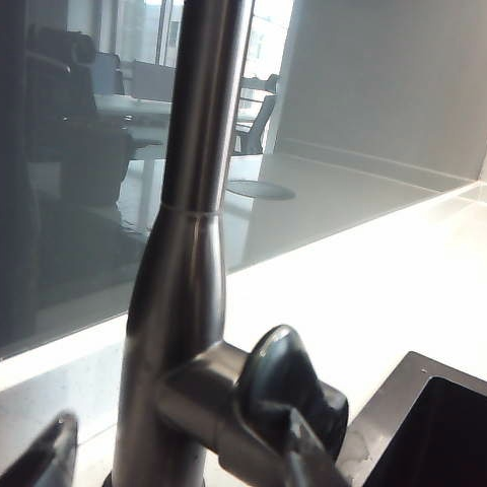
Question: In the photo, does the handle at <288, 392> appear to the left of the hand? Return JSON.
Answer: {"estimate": false}

